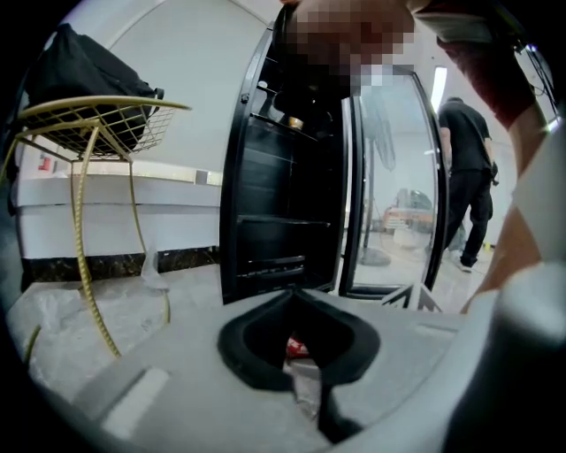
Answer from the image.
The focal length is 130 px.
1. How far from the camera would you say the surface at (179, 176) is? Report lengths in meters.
0.635 meters.
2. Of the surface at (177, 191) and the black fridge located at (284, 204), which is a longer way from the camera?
The black fridge located at (284, 204).
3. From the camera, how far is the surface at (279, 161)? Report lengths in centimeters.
61.4 centimeters.
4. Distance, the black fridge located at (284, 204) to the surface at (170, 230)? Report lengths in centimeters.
56.9 centimeters.
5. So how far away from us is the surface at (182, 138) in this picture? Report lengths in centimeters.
59.2 centimeters.
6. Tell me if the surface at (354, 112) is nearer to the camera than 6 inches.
Nope.
